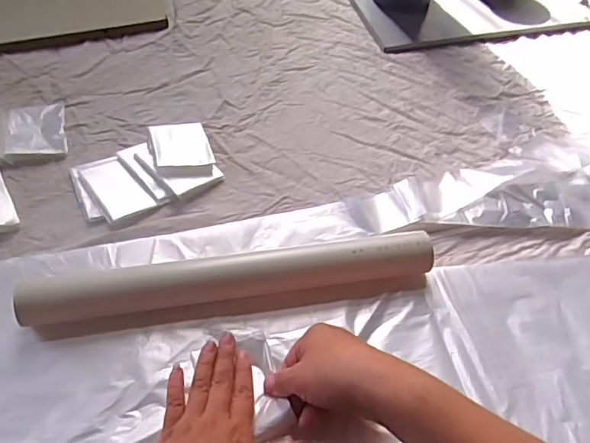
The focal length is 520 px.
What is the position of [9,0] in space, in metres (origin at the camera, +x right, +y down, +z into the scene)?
(-0.420, -0.325, 0.749)

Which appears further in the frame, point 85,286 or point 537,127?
point 537,127

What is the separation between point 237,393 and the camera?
0.402 metres

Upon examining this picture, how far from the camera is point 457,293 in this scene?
492mm

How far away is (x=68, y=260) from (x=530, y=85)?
60.7cm

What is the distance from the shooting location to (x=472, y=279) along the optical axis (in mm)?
502

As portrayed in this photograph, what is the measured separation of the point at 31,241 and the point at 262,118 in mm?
297

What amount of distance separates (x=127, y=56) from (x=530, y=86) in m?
0.539

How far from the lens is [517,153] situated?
615 millimetres

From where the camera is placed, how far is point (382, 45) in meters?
0.751

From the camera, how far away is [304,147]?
61.4cm

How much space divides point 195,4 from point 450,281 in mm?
569

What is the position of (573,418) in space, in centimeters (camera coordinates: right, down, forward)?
(21.8, 15.5, 42.6)

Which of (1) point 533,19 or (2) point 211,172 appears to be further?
(1) point 533,19

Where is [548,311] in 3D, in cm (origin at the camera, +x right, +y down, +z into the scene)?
(22.7, 8.0, 48.4)

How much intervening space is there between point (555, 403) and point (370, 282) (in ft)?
0.568

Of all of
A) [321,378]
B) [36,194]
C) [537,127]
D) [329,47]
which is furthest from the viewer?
[329,47]

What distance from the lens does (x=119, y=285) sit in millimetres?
449

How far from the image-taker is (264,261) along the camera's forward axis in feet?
1.555

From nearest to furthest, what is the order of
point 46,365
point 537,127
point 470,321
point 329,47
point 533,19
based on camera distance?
1. point 46,365
2. point 470,321
3. point 537,127
4. point 329,47
5. point 533,19

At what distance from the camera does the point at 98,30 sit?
0.739m

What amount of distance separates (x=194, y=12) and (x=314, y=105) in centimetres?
26.6

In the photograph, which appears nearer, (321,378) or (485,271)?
(321,378)
